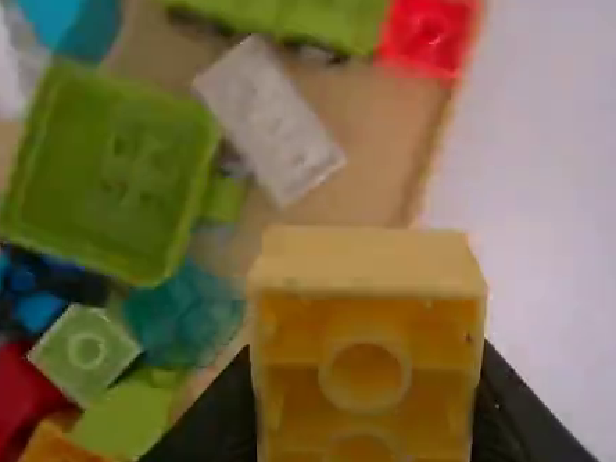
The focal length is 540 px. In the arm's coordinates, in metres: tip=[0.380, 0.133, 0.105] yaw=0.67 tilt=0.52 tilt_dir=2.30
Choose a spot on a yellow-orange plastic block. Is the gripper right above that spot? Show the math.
Yellow-orange plastic block: pixel (365, 355)
Where the gripper would land: (365, 368)
Gap right in the image ≈ 0.001 m
Gap up in the image ≈ 0.007 m
Image right, in the arm's axes = (cos(yaw), sin(yaw)) = (cos(0.67), sin(0.67)) = (0.784, 0.621)
Image up, in the arm's axes = (-sin(yaw), cos(yaw)) = (-0.621, 0.784)
Move = gap right × image right + gap up × image up = 0.001 × (0.784, 0.621) + 0.007 × (-0.621, 0.784) = (-0.004, 0.006) m
New position = tip + move = (0.380, 0.133) + (-0.004, 0.006) = (0.376, 0.139) m
Distance to move = √((-0.004)² + 0.006²) = 0.007 m
Lined up (within 0.02 m)? 0.007 < 0.02, so yes
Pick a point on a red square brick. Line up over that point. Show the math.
Red square brick: pixel (429, 31)
Where the gripper would land: (365, 368)
Gap right in the image ≈ 0.022 m
Gap up in the image ≈ 0.096 m
Image right, in the arm's axes = (cos(yaw), sin(yaw)) = (cos(0.67), sin(0.67)) = (0.784, 0.621)
Image up, in the arm's axes = (-sin(yaw), cos(yaw)) = (-0.621, 0.784)
Move = gap right × image right + gap up × image up = 0.022 × (0.784, 0.621) + 0.096 × (-0.621, 0.784) = (-0.042, 0.089) m
New position = tip + move = (0.380, 0.133) + (-0.042, 0.089) = (0.338, 0.222) m
Distance to move = √((-0.042)² + 0.089²) = 0.098 m
Lined up before the move (within 0.02 m)? 0.098 ≥ 0.02, so no
